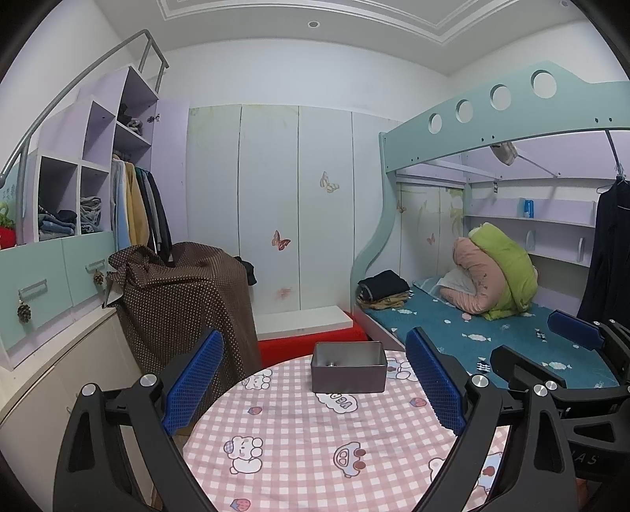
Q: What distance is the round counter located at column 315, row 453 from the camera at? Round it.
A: About 0.29 m from the camera.
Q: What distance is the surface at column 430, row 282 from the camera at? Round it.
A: About 1.83 m from the camera.
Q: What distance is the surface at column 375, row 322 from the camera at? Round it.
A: About 1.45 m from the camera.
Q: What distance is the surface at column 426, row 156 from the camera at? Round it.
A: About 1.20 m from the camera.
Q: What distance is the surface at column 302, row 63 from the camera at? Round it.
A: About 1.42 m from the camera.
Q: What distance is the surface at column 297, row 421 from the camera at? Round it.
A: About 0.36 m from the camera.
